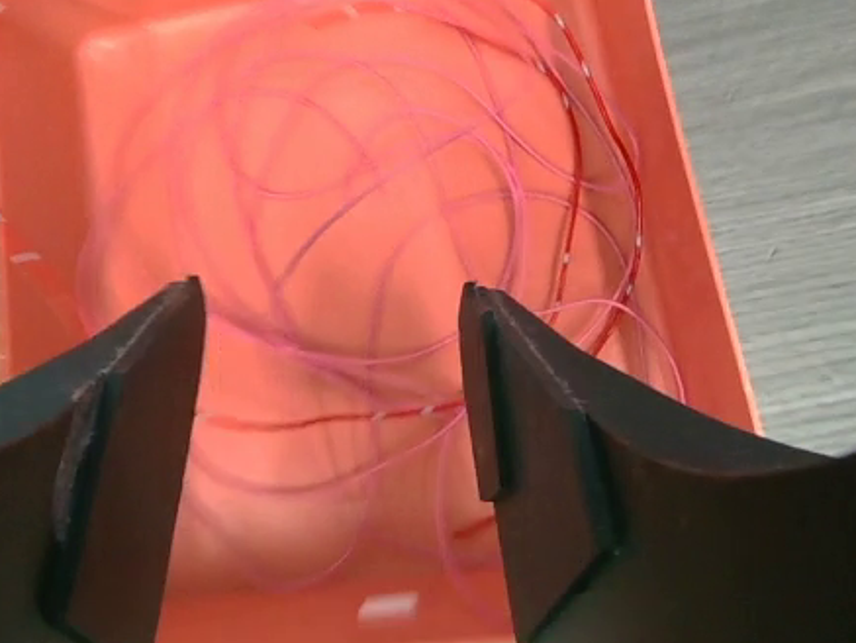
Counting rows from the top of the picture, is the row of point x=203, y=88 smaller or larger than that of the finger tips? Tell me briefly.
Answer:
The row number is smaller for point x=203, y=88.
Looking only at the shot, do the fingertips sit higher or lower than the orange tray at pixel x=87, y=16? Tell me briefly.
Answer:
In the shot, the fingertips appear lower than the orange tray at pixel x=87, y=16.
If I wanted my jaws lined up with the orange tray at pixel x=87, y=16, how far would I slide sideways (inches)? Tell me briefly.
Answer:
Just about 3.4 in to the left.
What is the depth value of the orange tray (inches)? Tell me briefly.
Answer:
Roughly 10.1 in from the viewpoint.
